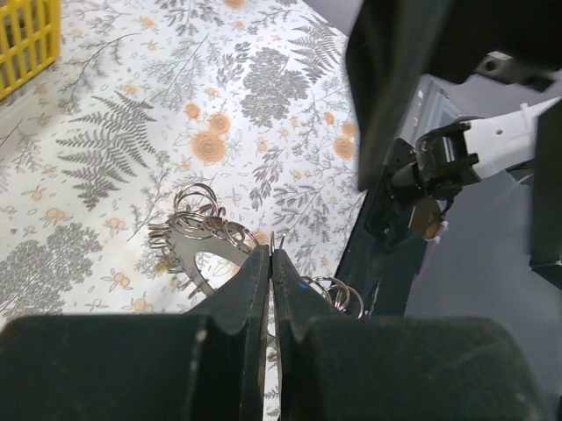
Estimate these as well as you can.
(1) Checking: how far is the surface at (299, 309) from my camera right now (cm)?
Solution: 8 centimeters
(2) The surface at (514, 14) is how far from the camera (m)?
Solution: 0.14 meters
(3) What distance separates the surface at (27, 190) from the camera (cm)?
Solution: 35 centimeters
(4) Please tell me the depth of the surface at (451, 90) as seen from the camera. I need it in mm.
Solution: 700 millimeters
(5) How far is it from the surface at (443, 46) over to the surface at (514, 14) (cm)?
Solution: 3 centimeters
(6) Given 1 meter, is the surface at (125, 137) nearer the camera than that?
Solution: yes
